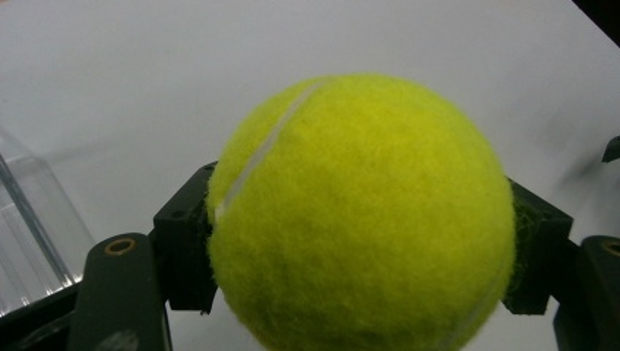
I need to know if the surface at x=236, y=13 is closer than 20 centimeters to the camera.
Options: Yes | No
No

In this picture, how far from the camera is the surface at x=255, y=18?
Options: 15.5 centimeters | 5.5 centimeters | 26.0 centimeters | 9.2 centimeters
26.0 centimeters

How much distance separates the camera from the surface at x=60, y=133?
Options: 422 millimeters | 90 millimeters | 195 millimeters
195 millimeters

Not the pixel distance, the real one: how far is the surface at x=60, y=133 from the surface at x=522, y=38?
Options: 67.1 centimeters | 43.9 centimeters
43.9 centimeters

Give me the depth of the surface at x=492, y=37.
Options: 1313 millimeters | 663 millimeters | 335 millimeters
335 millimeters

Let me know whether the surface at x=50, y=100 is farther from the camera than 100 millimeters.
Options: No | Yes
Yes

